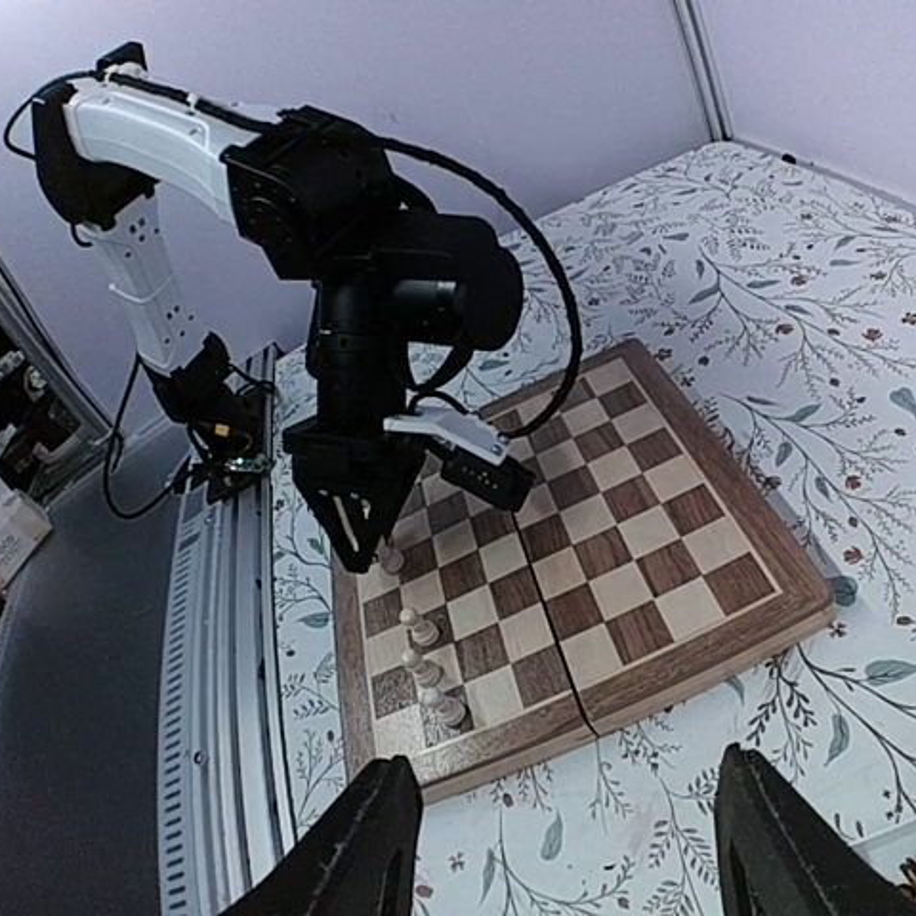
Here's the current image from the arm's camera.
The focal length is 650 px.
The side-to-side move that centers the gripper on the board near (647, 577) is two inches to the right.
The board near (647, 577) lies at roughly fourteen inches from the camera.
